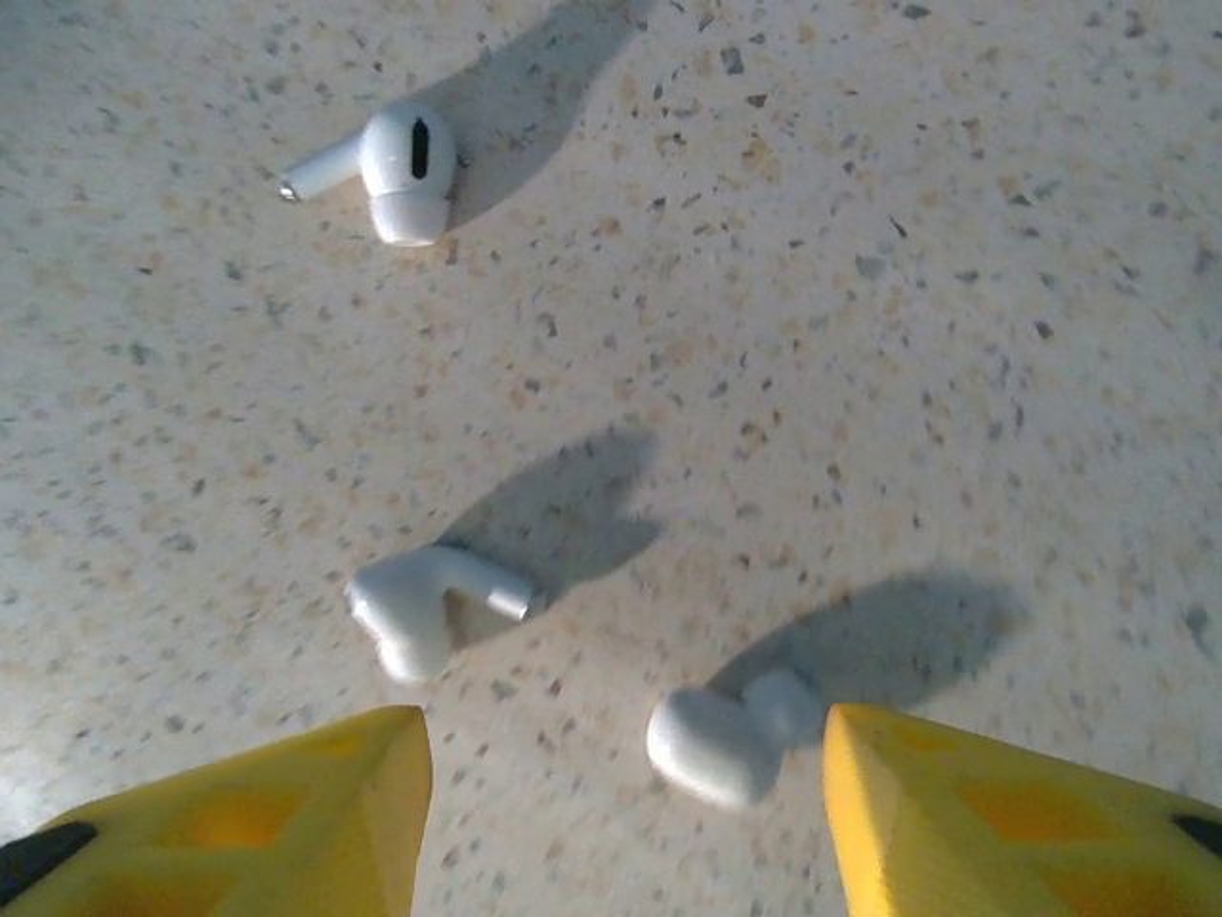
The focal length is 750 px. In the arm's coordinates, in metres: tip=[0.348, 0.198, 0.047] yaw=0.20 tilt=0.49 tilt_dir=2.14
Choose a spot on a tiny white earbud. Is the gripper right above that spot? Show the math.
Tiny white earbud: at (715, 746)
Spot straight below the gripper: (663, 667)
Offset right in the picture ~ 0.009 m
Offset up in the picture ~ -0.010 m
Picture right, in the arm's axes = (cos(yaw), sin(yaw)) = (cos(0.20), sin(0.20)) = (0.980, 0.199)
Picture up, in the arm's axes = (-sin(yaw), cos(yaw)) = (-0.199, 0.980)
Move = offset right * picture right + offset up * picture up = 0.009 * (0.980, 0.199) + (-0.010) * (-0.199, 0.980) = (0.011, -0.008) m
New position = tip + move = (0.348, 0.198) + (0.011, -0.008) = (0.359, 0.190) m
Length of the move = sqrt(0.011**2 + (-0.008)**2) = 0.014 m
Lined up (within 0.02 m)? 0.014 < 0.02, so yes
